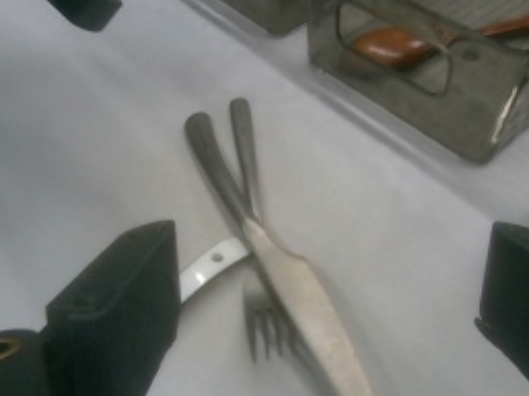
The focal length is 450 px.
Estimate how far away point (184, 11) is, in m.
0.38
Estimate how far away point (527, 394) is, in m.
0.19
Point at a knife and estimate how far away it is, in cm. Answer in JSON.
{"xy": [291, 277], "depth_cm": 20.9}
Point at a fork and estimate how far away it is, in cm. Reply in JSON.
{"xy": [266, 320], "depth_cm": 20.9}
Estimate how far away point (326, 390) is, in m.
0.19
